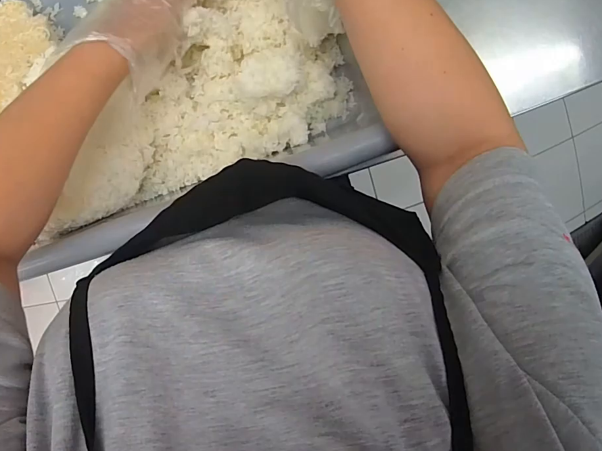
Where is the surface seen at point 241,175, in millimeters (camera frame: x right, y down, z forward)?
(-37, -31, 252)

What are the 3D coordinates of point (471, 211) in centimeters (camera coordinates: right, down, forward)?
(9.6, -0.4, 21.2)

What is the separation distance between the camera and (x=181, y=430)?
0.487 ft

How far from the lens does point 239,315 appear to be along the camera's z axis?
0.628 ft

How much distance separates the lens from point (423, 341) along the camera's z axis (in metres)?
0.17

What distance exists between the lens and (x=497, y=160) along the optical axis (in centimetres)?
21.8

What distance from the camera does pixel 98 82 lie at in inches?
9.62

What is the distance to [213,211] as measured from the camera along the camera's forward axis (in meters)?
0.26

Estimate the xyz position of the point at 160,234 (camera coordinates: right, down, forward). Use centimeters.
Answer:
(-8.3, 0.6, 23.0)

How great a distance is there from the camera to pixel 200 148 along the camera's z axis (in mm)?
371

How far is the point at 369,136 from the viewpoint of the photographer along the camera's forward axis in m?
0.29

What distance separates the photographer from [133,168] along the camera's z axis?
351 mm
